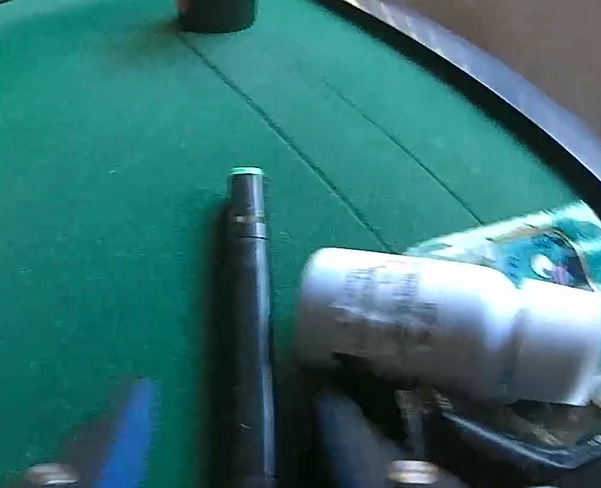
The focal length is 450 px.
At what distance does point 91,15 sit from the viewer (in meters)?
0.299

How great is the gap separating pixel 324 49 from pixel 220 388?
0.227 m

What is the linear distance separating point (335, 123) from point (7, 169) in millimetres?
160

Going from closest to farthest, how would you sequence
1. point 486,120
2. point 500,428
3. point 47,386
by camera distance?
point 500,428 → point 47,386 → point 486,120

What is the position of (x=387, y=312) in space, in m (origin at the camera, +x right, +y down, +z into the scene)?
(0.020, 0.016, 0.103)

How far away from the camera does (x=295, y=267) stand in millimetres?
159

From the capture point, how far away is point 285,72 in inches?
9.81

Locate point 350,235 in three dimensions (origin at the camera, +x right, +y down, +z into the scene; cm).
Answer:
(1.9, -0.3, 17.2)

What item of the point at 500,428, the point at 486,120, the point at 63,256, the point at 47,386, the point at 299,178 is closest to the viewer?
the point at 500,428

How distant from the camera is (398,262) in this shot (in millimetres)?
113

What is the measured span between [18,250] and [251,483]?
0.404 feet

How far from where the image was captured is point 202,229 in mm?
166

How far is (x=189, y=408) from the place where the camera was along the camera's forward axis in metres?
0.122

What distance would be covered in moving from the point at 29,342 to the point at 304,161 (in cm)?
13.3

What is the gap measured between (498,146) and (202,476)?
21.3cm

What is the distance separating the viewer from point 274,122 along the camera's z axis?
0.215 metres

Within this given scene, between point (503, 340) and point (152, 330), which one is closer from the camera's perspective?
point (503, 340)

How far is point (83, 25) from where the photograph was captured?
28.4 centimetres

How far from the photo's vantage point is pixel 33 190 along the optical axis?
0.170m

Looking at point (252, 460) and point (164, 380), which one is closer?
point (252, 460)

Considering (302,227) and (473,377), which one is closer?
(473,377)

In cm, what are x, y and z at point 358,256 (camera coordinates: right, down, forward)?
(1.5, 0.3, 11.8)

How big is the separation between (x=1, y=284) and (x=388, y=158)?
0.566 ft
